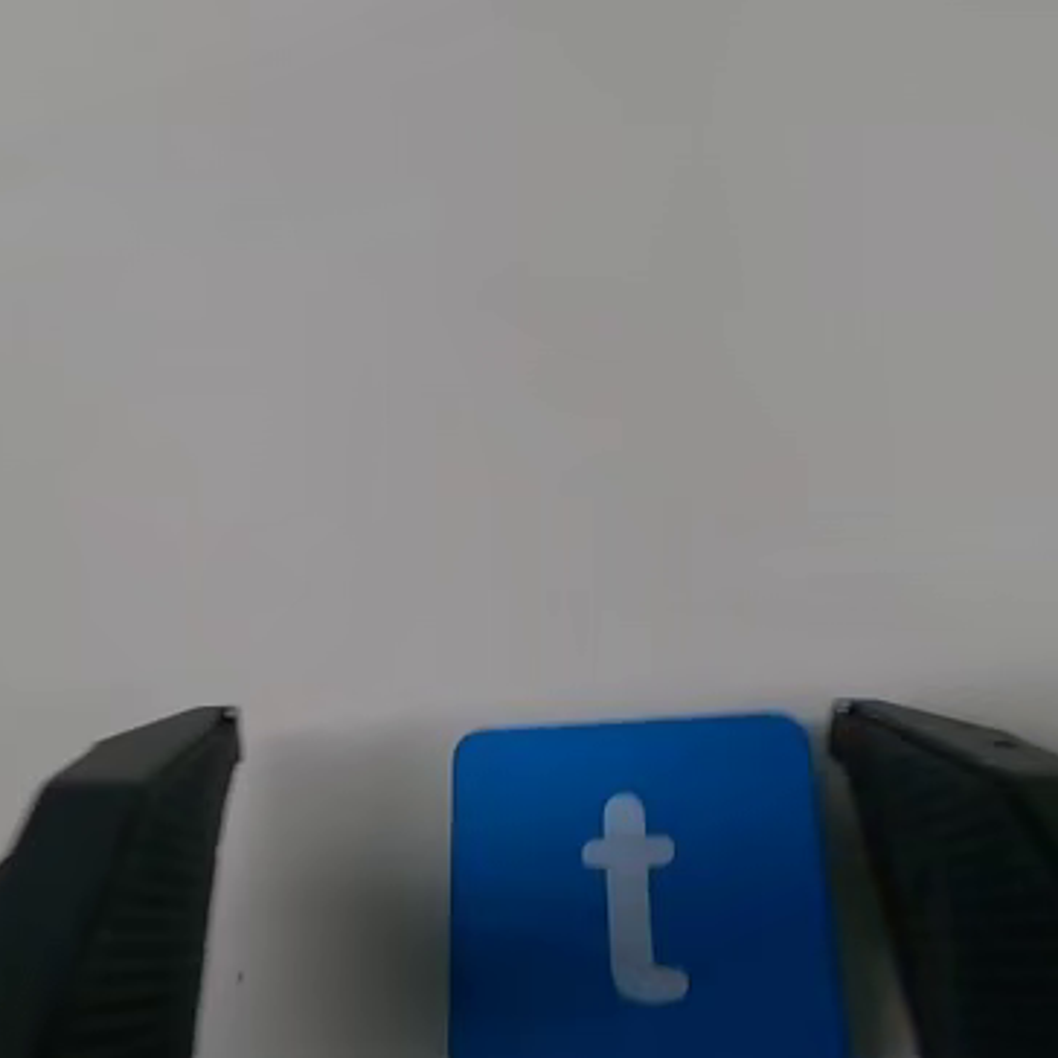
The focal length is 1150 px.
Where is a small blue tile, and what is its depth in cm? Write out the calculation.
Position in the image: (640, 896)
Opposite edges: (451, 905), (829, 905)
Span in pixels = 829 - 451 = 378 px
Real span ≈ 3.4 cm
Depth = focal length * real span / span in pixels = 1150 * 3.4 / 378 = 10.3 cm
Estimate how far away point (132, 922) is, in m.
0.07
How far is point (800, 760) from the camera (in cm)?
10.8
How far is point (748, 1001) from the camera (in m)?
0.10
